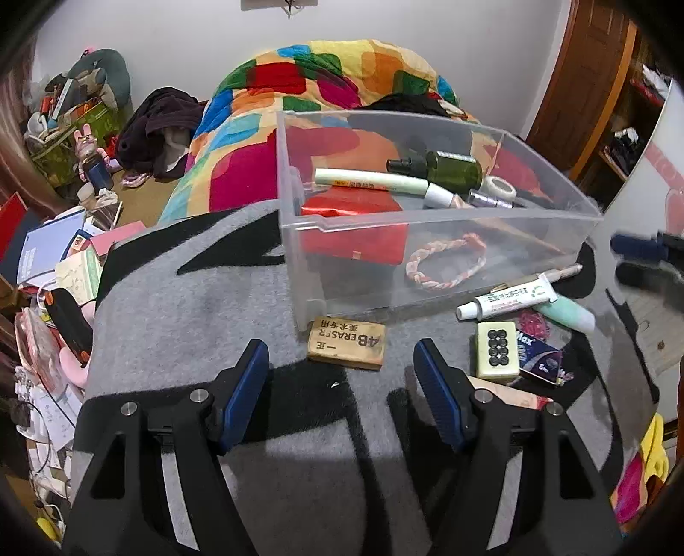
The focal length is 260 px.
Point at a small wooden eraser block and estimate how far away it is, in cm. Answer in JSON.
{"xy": [336, 340], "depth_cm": 13.4}
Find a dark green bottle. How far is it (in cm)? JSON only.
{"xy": [457, 172], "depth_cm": 22.2}
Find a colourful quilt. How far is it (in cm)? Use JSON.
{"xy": [231, 159], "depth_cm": 34.8}
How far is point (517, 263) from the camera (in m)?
0.153
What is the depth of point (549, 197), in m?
0.196
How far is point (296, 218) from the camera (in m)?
0.093
